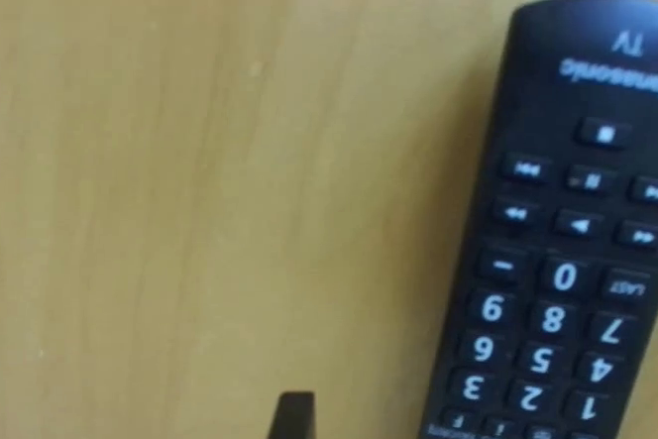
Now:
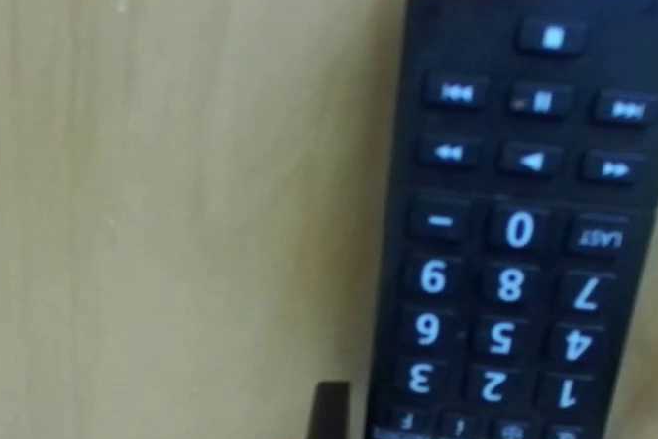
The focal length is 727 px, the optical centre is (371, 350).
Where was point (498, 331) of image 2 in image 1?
[539, 354]
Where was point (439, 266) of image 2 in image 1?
[498, 300]
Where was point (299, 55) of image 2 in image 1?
[394, 121]
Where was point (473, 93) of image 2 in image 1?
[539, 170]
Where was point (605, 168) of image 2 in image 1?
[636, 235]
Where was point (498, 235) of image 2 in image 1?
[548, 280]
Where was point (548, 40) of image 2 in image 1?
[601, 135]
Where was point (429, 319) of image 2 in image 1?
[485, 341]
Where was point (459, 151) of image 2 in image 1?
[523, 213]
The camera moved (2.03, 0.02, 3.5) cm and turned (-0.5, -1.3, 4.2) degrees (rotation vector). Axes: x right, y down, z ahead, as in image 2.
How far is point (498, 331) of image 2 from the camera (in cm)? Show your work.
Same point in image 1: (539, 354)
Lens distortion: small
With the camera's turn undone = (539, 354) rotated by (0.5, 1.3, -4.2) degrees = (556, 335)
Parallax in x = 556 − 498 = 58 px
Pixels from centre = 556 − 371 = 185 px
Depth = (focal length × move right − pixels from centre × move ahead) ÷ parallax = (727 × 2.03 − 185 × 3.5) ÷ 58 = (1475.81 − 647.5) ÷ 58 = 828.31 ÷ 58 = 14.3 cm
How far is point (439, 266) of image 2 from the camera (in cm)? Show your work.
Same point in image 1: (498, 300)
Lens distortion: small
With the camera's turn undone = (498, 300) rotated by (0.5, 1.3, -4.2) degrees = (511, 284)
Parallax in x = 511 − 439 = 72 px
Pixels from centre = 511 − 371 = 140 px
Depth = (focal length × move right − pixels from centre × move ahead) ÷ parallax = (727 × 2.03 − 140 × 3.5) ÷ 72 = (1475.81 − 490) ÷ 72 = 985.81 ÷ 72 = 13.7 cm
